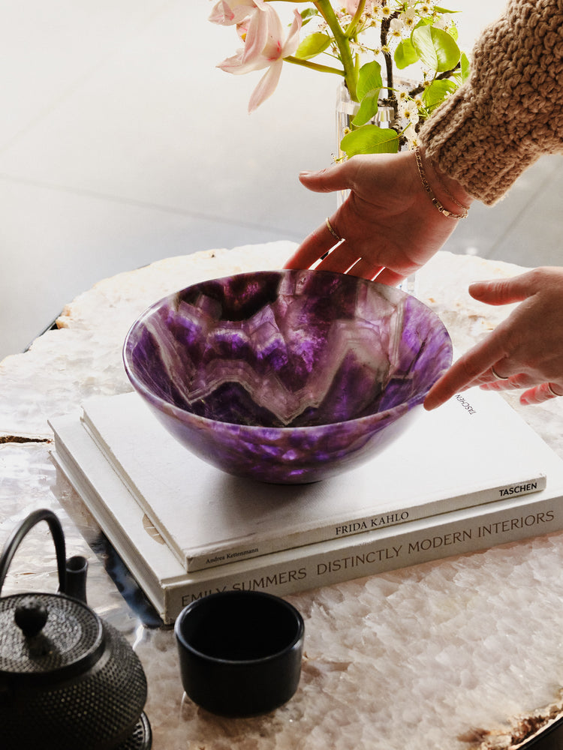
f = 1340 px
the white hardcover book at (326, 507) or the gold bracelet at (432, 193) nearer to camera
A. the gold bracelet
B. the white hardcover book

B

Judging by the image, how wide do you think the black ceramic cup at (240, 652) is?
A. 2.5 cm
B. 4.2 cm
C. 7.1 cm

C

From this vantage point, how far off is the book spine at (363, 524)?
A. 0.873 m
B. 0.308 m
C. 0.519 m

A

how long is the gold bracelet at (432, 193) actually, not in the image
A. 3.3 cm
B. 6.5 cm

B

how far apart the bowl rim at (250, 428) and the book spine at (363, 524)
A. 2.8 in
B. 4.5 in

B

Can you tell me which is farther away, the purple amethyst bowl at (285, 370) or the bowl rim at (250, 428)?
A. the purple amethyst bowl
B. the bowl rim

A

